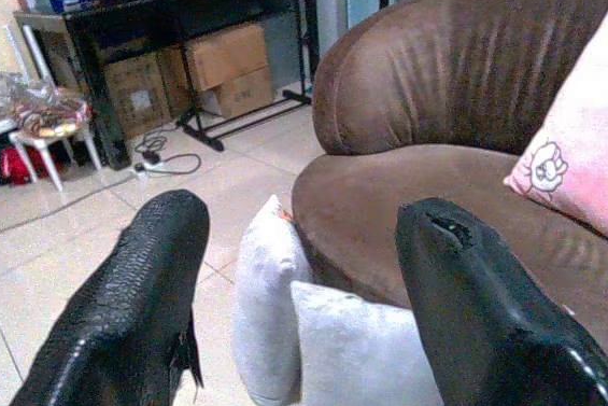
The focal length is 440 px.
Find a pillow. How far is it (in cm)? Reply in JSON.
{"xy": [272, 260], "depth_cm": 81.0}
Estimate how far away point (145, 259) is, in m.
0.07
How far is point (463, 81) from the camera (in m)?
1.01
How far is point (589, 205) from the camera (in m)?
0.69
